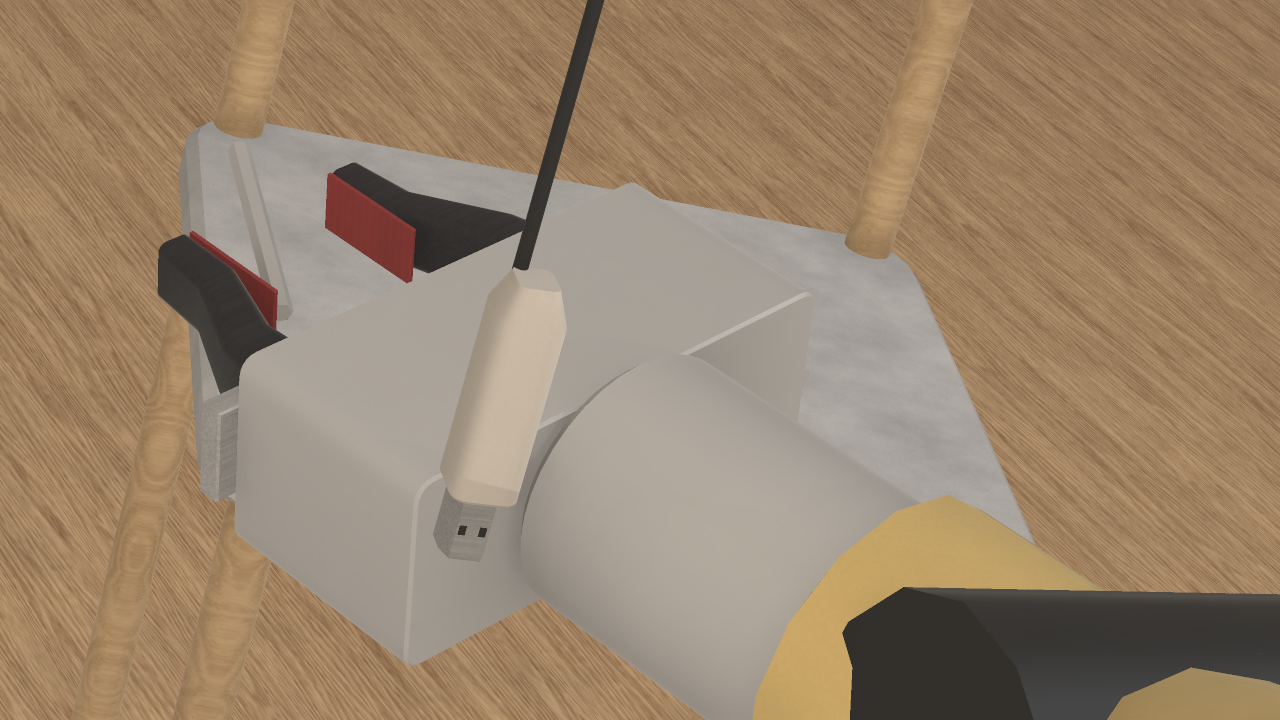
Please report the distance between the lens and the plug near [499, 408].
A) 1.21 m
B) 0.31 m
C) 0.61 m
C) 0.61 m
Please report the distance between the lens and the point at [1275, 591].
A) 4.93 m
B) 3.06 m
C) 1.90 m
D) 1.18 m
B) 3.06 m
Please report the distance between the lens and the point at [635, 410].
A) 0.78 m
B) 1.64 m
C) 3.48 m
A) 0.78 m
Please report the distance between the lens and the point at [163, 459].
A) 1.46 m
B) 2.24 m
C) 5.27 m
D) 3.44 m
B) 2.24 m
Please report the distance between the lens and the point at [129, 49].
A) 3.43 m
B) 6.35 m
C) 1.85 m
A) 3.43 m
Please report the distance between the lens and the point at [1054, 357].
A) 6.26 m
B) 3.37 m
B) 3.37 m
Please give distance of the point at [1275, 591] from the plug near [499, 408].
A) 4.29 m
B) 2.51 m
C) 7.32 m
B) 2.51 m
